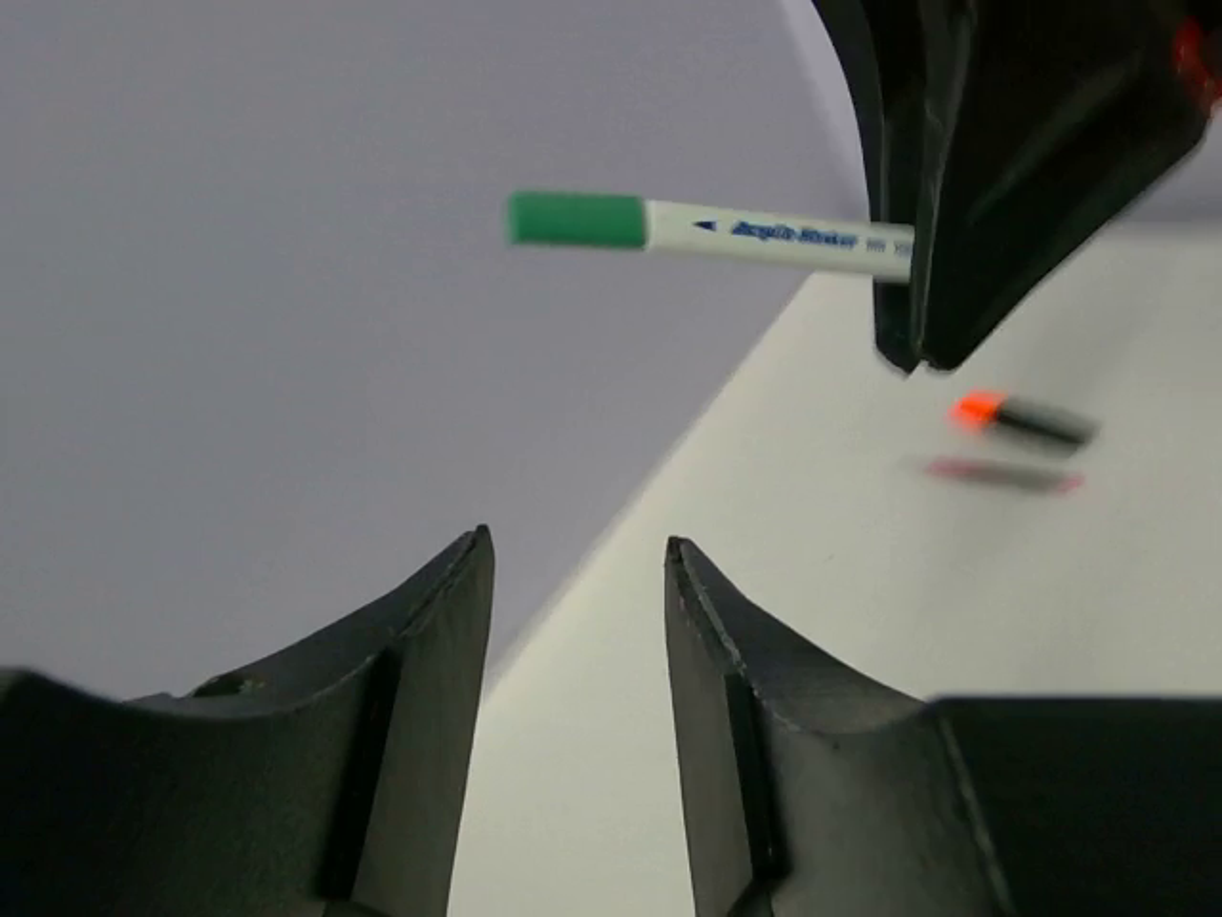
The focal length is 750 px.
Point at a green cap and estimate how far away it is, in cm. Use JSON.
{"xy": [545, 218], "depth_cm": 16.2}
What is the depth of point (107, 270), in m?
0.481
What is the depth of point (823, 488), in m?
0.690
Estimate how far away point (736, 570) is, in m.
0.688
